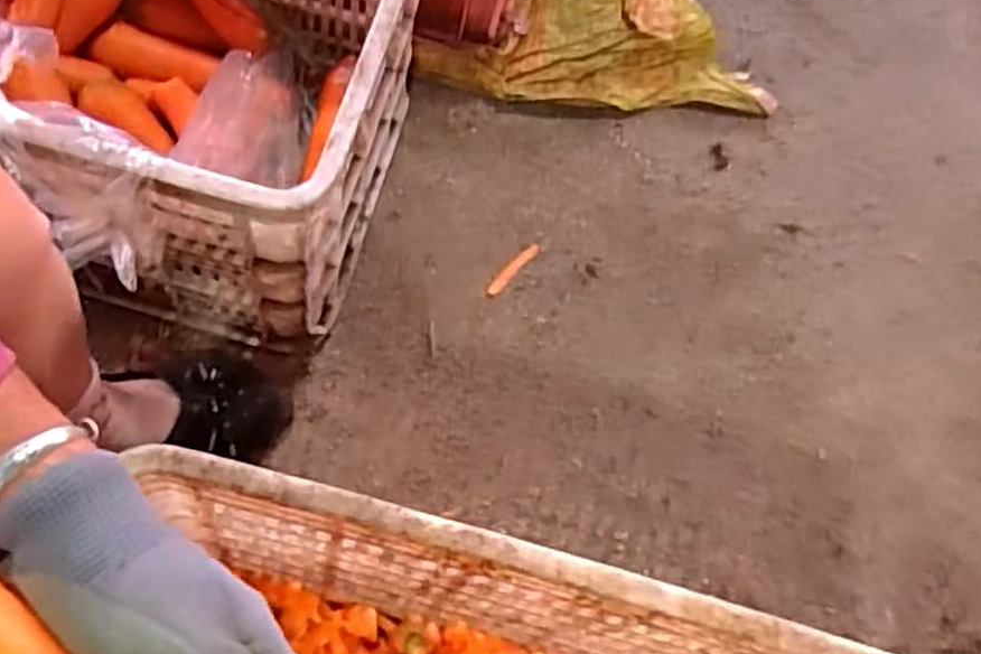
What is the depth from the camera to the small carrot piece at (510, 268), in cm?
85.8
